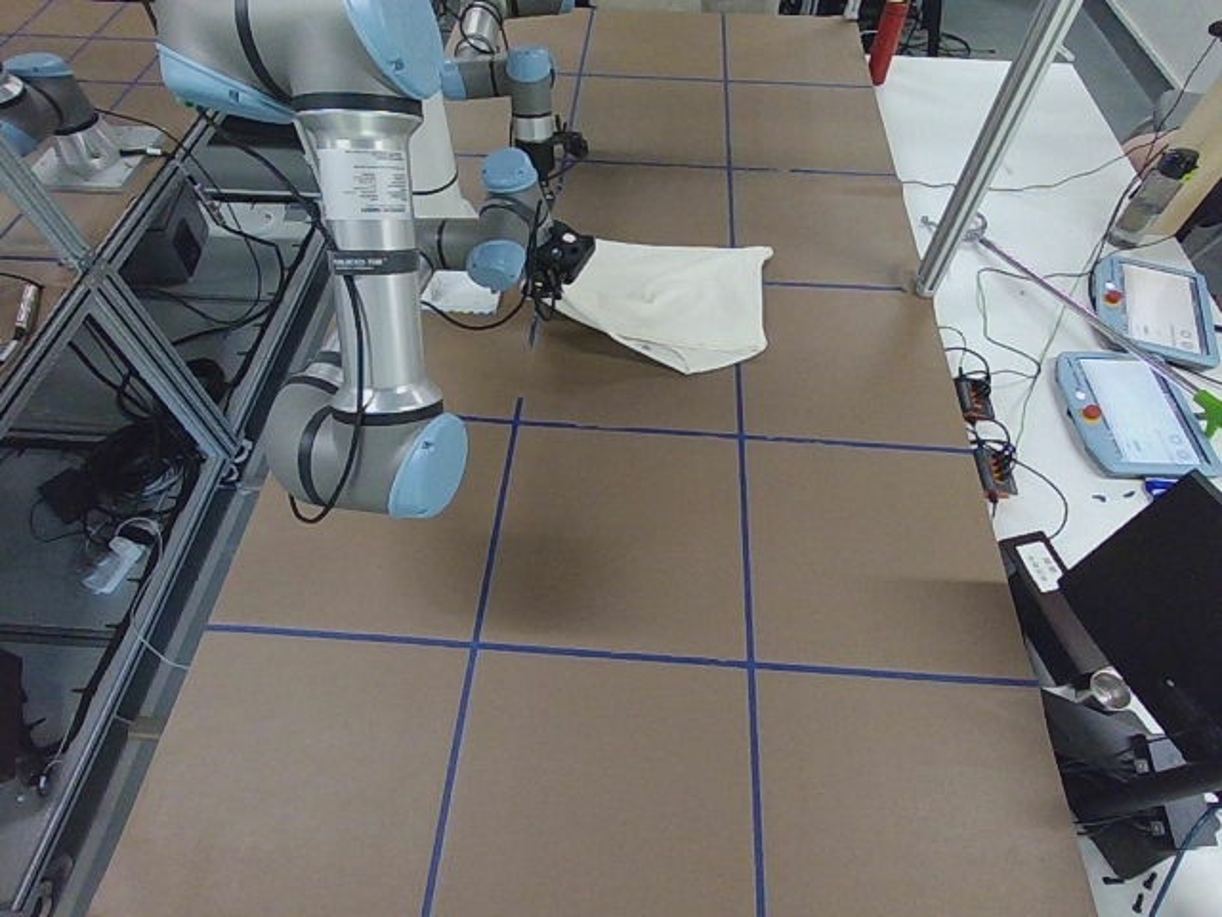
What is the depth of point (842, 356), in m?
1.35
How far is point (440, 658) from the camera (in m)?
1.01
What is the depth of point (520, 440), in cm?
123.2
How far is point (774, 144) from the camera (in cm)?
176.8
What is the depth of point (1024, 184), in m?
1.85
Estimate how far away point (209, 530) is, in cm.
206.9
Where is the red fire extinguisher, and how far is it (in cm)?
(883, 56), 206.5 cm
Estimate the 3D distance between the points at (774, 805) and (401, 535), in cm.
66.5
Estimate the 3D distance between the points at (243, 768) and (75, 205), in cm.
143.3
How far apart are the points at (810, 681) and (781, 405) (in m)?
0.49
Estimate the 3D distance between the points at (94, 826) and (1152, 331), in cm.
262.9
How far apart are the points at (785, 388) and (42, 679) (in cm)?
187.8
